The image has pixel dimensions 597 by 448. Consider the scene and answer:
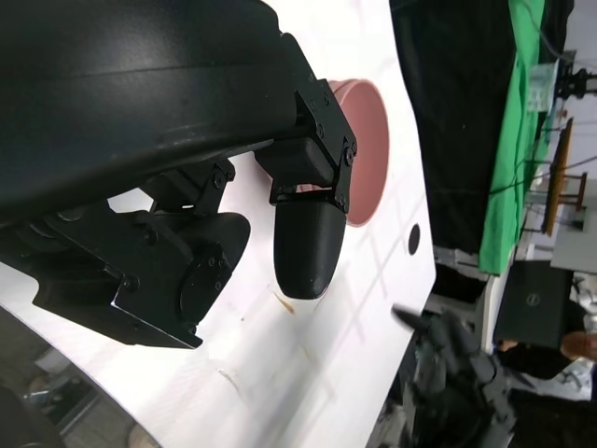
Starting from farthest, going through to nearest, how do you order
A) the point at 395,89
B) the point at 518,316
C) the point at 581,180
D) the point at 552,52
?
the point at 518,316
the point at 581,180
the point at 552,52
the point at 395,89

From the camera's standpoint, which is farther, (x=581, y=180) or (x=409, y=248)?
(x=581, y=180)

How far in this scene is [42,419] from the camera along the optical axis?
0.438 metres

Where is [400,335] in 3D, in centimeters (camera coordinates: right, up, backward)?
(18.8, -21.6, -71.4)

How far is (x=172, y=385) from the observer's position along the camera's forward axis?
0.922 feet

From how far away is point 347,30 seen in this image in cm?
41.0

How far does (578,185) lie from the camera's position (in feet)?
4.033

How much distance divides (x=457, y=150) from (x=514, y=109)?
15.5 cm

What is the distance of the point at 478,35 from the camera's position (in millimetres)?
739

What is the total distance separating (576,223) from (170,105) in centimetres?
174.2

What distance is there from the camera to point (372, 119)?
35.2cm

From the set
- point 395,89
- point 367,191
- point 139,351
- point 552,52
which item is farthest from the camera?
point 552,52

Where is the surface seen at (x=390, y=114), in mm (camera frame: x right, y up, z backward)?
(125, 159, -533)

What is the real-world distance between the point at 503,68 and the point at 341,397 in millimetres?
723

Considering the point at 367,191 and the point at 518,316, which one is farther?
the point at 518,316

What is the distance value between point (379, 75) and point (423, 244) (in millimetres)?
383

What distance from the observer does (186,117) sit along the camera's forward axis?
67 millimetres

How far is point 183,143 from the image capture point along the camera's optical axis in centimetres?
6.7

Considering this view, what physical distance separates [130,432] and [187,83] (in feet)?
4.028

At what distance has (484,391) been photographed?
298mm

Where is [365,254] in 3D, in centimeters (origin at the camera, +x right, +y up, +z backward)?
(8.8, -4.3, -53.2)

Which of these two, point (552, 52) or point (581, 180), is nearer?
point (552, 52)

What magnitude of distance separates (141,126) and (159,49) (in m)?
0.014
